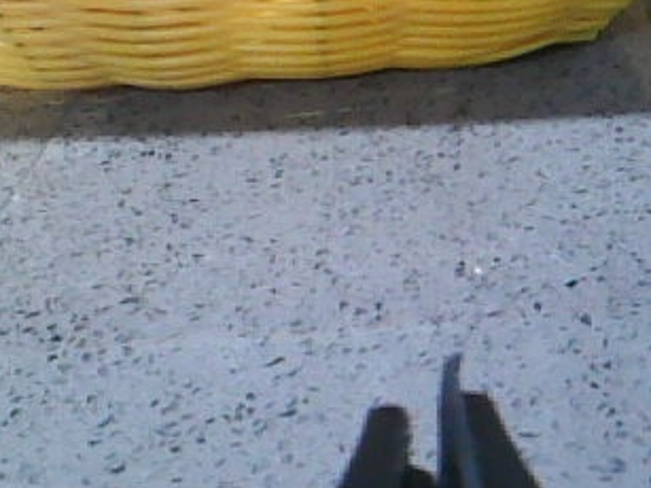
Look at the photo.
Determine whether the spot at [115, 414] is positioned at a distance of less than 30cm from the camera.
Yep
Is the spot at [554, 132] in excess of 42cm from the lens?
Nope
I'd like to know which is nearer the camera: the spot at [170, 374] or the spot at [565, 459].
It's the spot at [565, 459].
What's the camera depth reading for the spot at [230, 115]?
Its depth is about 28.8cm.
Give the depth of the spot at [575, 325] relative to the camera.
Close to 20.4cm.
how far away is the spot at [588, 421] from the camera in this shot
Roughly 18.5cm from the viewpoint.
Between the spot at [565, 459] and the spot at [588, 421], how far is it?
Roughly 1.0cm in a straight line.
